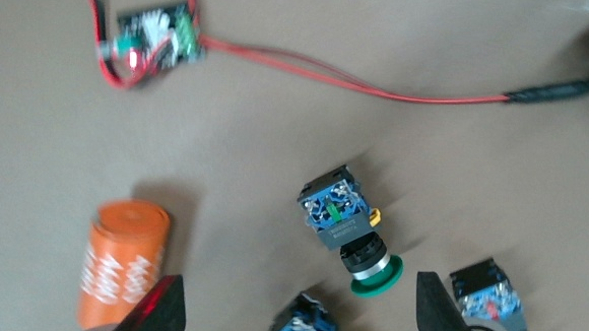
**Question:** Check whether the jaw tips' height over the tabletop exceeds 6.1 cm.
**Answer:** yes

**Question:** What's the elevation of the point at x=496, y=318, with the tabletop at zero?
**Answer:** It's 3.1 cm up.

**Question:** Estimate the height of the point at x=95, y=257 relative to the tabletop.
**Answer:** Its height is 4.1 cm.

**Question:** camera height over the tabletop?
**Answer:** The camera is at 24.7 cm.

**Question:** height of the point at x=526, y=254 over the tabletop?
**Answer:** Its height is 0.0 cm.

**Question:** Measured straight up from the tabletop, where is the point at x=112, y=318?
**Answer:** Its height is 4.1 cm.

